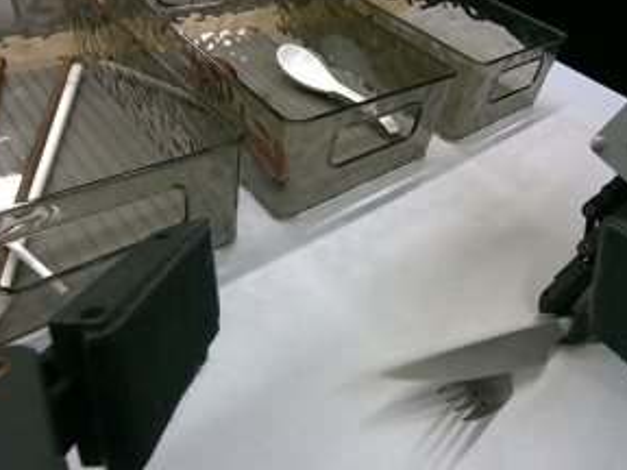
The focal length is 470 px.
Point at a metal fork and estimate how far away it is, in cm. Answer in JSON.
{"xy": [482, 394], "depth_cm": 24.3}
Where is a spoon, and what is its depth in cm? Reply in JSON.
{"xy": [299, 62], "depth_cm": 42.8}
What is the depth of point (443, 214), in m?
0.34
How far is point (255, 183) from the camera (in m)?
0.31
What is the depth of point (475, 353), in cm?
24.5
